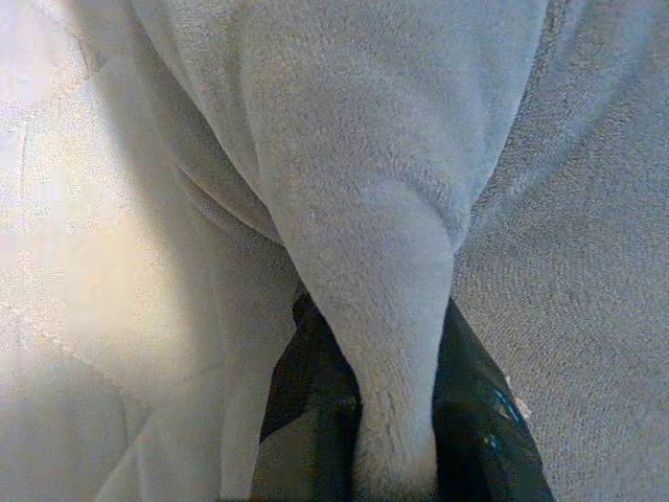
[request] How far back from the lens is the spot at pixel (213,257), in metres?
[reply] Estimated at 0.115 metres.
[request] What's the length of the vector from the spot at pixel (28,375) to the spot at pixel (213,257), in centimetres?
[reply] Somewhere around 5.6 centimetres.
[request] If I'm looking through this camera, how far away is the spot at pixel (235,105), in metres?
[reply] It's roughly 0.069 metres from the lens.
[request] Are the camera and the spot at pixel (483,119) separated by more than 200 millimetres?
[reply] No.
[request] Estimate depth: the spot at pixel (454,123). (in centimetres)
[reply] I'd estimate 6.8 centimetres.
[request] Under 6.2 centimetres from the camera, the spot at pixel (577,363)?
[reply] No.
